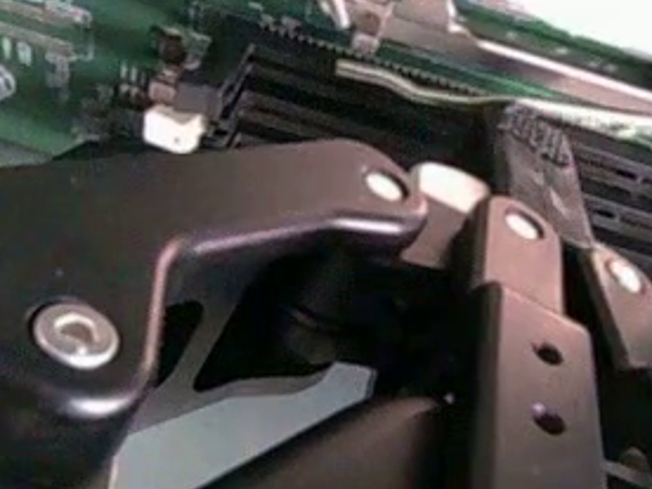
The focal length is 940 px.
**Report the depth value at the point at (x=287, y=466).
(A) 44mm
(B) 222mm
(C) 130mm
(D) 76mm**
D

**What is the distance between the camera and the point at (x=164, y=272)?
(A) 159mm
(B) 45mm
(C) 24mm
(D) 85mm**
D

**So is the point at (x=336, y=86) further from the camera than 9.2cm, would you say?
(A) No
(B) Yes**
B

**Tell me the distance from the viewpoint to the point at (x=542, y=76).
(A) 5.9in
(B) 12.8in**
A

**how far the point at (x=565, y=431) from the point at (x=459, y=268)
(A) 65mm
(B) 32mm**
B

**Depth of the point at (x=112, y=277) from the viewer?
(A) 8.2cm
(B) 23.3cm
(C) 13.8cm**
A

